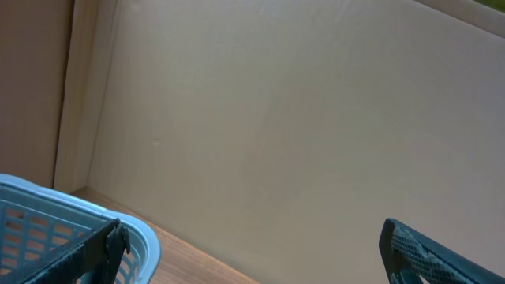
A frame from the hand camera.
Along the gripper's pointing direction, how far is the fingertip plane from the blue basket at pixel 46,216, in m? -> 0.214m.
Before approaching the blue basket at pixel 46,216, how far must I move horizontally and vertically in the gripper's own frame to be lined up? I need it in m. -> 0.303m to the left and 0.189m down.
